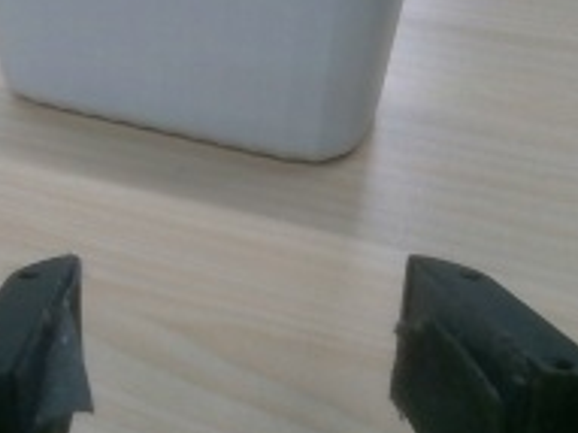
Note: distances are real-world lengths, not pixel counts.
The distance separating the point at <143, 77> and the point at <385, 174> is roughly 8.9 centimetres.
The z-distance from the camera to the point at <295, 383> is 15.9 centimetres.
From where the picture was taken, the point at <134, 83> is about 22.8 centimetres away.
Between the point at <155, 328> and the point at <518, 16>, the more distant from the lens is the point at <518, 16>.
Judging by eye, the point at <143, 77> is 22.5 centimetres from the camera.
From the lens, the point at <552, 189> is about 23.0 centimetres away.
Judging by eye, the point at <385, 174> is 23.1 centimetres from the camera.
